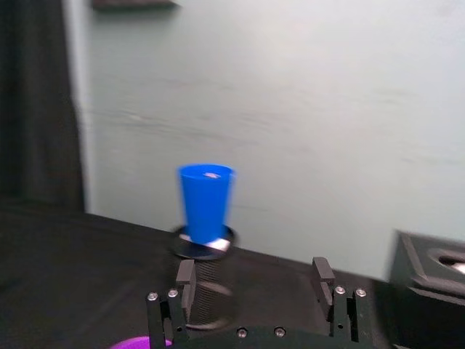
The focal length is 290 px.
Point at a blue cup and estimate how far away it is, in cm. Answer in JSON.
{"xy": [205, 182], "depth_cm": 29.4}
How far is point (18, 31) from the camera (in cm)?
73.2
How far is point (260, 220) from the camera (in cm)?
81.3
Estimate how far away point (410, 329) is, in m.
0.293
